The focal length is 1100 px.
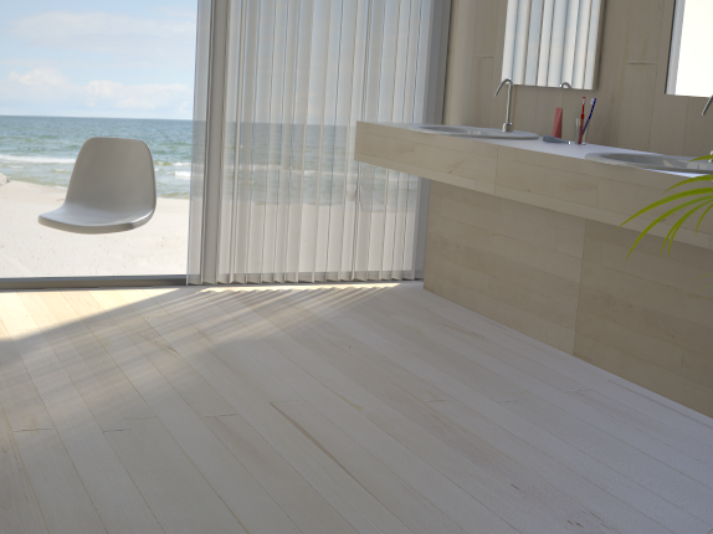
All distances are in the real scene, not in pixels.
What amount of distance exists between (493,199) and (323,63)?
3.20 ft

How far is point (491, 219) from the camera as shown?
4.61 m

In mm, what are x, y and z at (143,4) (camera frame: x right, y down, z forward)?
(-2810, -3465, 14379)

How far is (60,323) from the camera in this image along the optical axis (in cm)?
409

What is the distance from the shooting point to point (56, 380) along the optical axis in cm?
338

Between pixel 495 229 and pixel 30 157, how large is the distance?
433 inches

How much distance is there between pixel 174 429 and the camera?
9.90 feet

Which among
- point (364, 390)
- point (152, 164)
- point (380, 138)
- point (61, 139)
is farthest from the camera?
point (61, 139)

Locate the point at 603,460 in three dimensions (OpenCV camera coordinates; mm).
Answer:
(667, 522, 3002)

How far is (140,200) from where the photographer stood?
4.33 m

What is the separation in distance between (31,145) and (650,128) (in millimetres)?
11790

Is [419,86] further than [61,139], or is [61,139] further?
[61,139]

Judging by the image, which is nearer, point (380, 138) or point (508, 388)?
point (508, 388)

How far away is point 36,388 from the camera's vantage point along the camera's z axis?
330cm

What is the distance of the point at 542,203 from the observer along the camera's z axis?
3567 millimetres

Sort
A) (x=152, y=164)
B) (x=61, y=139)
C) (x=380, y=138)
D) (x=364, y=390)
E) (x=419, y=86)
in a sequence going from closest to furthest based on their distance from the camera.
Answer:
(x=364, y=390) < (x=152, y=164) < (x=380, y=138) < (x=419, y=86) < (x=61, y=139)

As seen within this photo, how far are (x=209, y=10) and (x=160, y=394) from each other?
1931 mm

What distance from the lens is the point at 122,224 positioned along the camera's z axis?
401cm

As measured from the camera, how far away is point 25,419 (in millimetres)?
3016

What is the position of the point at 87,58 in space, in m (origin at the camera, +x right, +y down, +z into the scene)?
(-3.54, -2.74, 14.34)

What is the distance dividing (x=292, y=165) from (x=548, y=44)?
126 centimetres

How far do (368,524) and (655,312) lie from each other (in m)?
1.60

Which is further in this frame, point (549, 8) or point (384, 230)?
point (384, 230)
